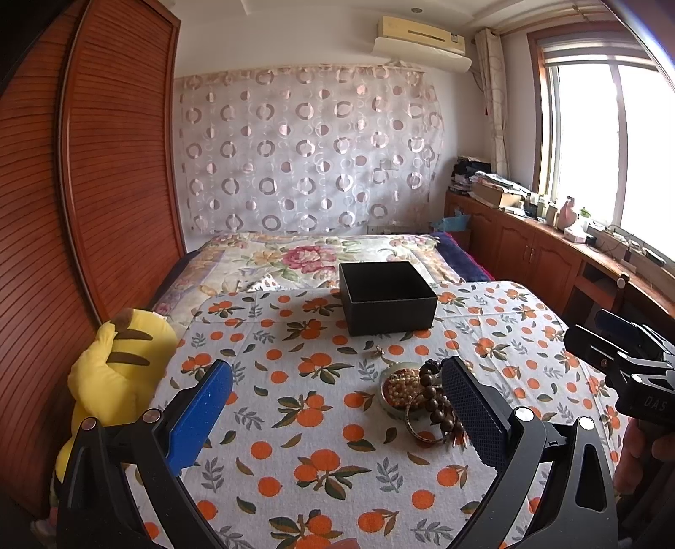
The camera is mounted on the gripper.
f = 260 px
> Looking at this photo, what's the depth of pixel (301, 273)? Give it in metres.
About 1.145 m.
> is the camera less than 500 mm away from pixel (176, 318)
No.
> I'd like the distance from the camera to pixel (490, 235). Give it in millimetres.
About 1667 mm.
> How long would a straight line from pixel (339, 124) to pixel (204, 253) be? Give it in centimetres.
About 147.8 cm.
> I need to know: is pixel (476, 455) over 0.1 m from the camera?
Yes.
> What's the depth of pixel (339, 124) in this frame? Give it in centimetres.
About 181.9 cm.
